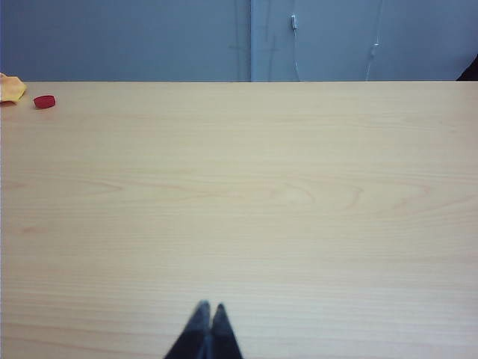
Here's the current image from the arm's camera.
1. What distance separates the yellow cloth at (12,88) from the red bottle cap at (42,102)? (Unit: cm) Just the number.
9.7
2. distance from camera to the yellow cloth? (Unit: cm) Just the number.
63.3
